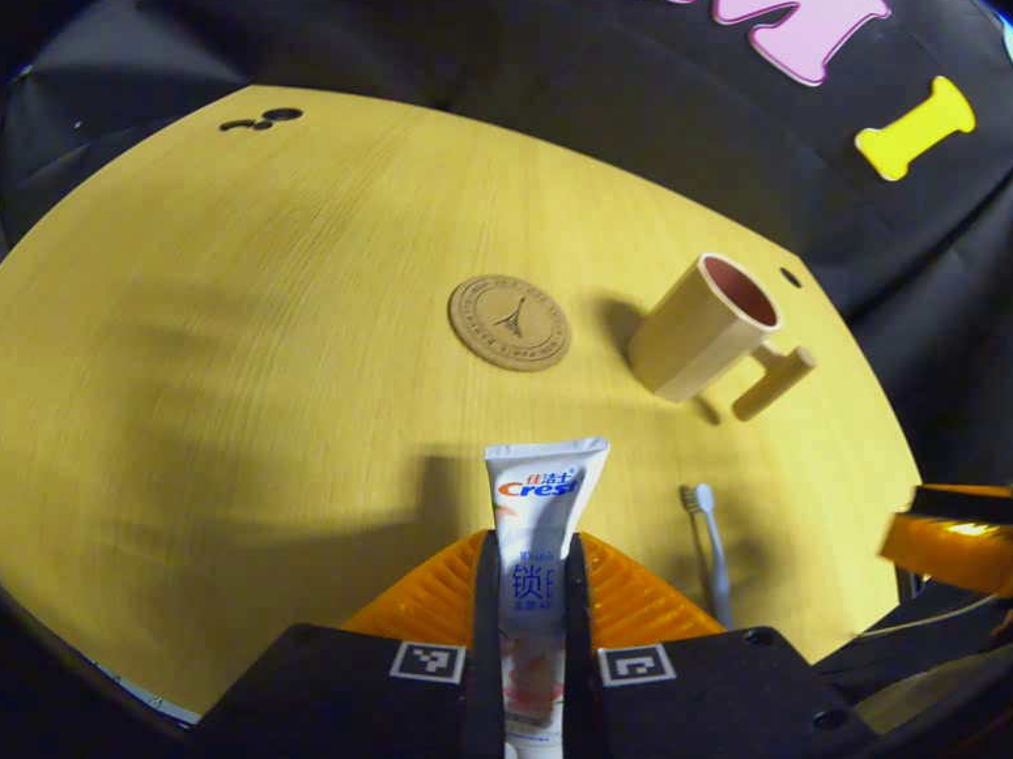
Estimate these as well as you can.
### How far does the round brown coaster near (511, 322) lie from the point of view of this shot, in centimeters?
around 29.1 centimeters

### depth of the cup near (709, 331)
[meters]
around 0.252 meters

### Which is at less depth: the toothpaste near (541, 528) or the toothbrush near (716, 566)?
the toothpaste

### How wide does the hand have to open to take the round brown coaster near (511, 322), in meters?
around 0.092 meters

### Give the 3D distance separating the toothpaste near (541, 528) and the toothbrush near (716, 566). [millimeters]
around 164 millimeters

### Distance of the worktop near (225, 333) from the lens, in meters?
around 0.189 meters

